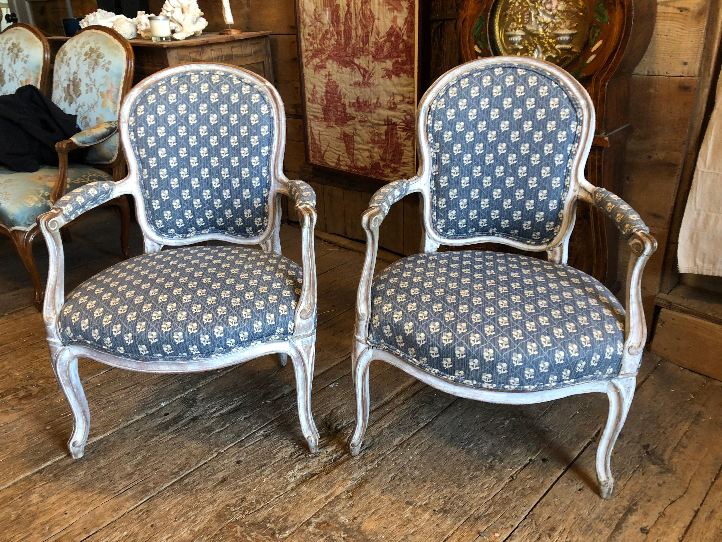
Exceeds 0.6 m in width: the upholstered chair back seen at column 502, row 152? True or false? false
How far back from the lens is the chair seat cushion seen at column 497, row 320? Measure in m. 1.76
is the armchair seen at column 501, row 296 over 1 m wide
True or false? false
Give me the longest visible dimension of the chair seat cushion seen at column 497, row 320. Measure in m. 0.56
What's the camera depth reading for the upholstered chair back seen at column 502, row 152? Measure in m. 2.04
